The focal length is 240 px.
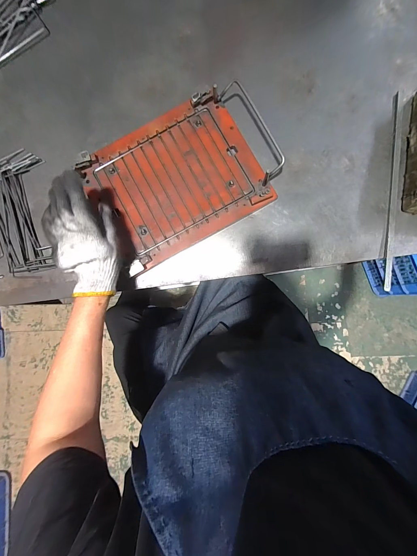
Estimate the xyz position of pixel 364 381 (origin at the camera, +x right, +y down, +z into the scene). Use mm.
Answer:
(157, 104, 243)

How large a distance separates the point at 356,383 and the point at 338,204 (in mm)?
319

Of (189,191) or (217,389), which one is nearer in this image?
(217,389)

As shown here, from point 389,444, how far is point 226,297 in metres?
0.404

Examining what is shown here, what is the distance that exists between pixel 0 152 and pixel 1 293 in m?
0.279

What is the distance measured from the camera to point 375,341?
107.1 centimetres

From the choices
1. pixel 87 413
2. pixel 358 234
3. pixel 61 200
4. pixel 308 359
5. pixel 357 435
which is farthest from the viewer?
pixel 358 234

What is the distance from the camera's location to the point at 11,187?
0.465m

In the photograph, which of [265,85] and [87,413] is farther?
[265,85]

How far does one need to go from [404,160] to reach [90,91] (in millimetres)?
612

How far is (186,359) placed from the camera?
18.73 inches

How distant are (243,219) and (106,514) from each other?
41.8 centimetres

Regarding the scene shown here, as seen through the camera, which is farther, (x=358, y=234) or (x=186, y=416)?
(x=358, y=234)

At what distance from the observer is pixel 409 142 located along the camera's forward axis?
42.5 cm

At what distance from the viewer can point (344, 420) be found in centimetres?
20.3

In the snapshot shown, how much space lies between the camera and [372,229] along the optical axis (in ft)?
1.403

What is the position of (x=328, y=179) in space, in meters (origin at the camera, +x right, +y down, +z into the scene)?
(0.218, -0.180, 0.438)

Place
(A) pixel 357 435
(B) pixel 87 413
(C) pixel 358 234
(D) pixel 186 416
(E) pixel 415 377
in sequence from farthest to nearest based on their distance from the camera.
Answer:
(E) pixel 415 377 > (C) pixel 358 234 > (B) pixel 87 413 > (D) pixel 186 416 > (A) pixel 357 435

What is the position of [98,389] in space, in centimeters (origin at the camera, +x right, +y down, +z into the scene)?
(-15.3, 15.6, 33.7)

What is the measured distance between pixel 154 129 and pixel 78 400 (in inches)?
18.02

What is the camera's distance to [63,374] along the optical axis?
303mm

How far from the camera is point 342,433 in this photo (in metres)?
0.194

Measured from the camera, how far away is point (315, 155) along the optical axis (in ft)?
1.455
